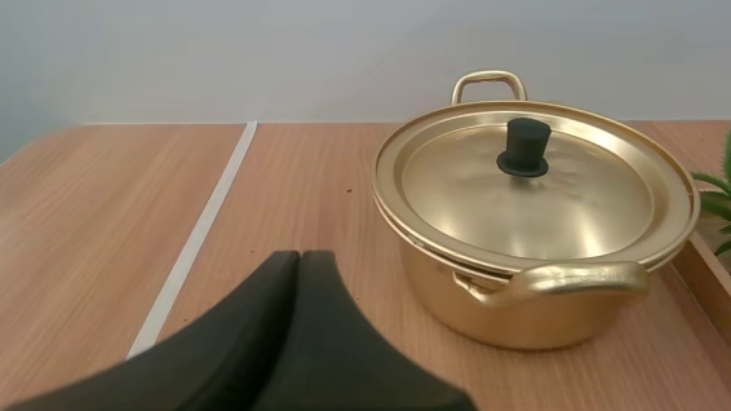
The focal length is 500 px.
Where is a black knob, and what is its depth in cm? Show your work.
Pixel: (523, 145)
Endpoints: (520, 174), (526, 118)
Size in pixels = √((526 − 520)² + (174 − 118)²) = 56 px
Actual size ≈ 3.1 cm
Depth = focal length × actual size ÷ size in pixels = 500 × 3.1 ÷ 56 = 27.7 cm
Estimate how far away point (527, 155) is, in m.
0.27
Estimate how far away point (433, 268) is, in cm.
24.9
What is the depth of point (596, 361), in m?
0.26
